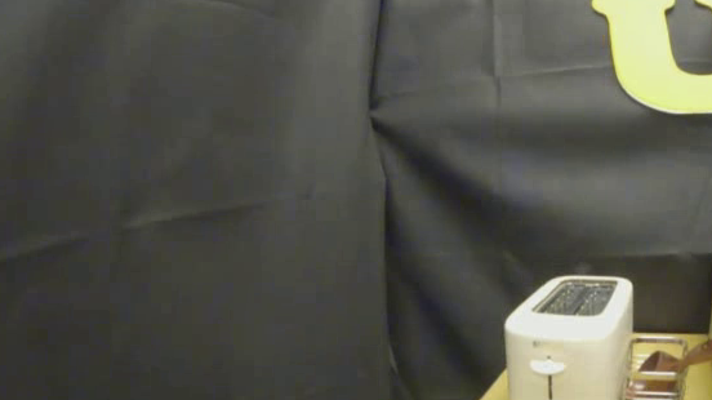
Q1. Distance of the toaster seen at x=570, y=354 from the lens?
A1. 36.0 centimetres

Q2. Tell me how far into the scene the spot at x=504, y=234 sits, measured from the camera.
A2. 77.0 centimetres

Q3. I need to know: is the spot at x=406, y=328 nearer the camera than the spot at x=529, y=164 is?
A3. no

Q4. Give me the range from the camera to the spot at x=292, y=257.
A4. 71.9 centimetres

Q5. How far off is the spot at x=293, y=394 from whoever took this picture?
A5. 65.4 centimetres

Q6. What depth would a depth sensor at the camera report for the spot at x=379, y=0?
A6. 97.0 centimetres

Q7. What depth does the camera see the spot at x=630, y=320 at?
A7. 41.2 centimetres

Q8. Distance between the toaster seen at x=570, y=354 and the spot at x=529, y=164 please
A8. 47.3 centimetres

